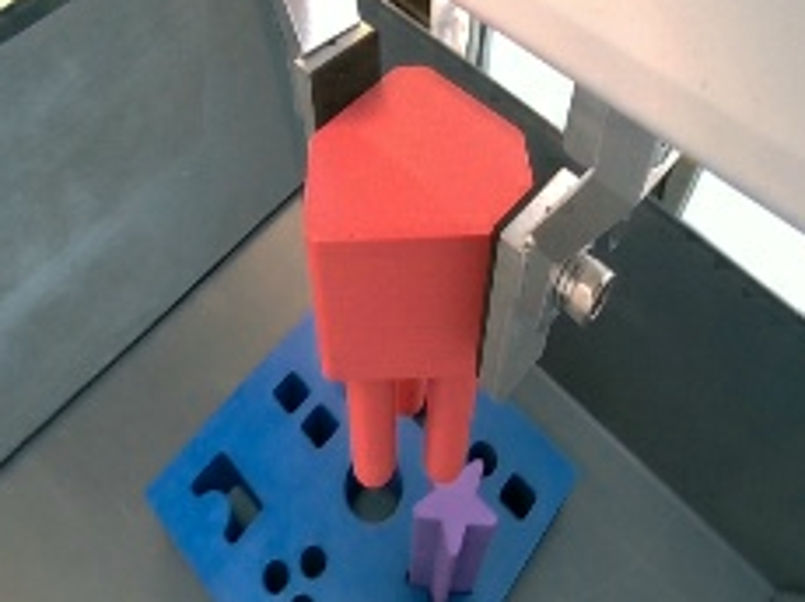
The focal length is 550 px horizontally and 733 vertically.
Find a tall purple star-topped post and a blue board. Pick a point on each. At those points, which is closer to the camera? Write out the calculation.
Tall purple star-topped post: pixel (453, 530), depth: about 28.4 cm
Blue board: pixel (264, 505), depth: about 39.4 cm
Depths: 28.4 < 39.4
Closer: tall purple star-topped post
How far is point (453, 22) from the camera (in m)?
0.480
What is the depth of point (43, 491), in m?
0.449
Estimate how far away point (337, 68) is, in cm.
13.5
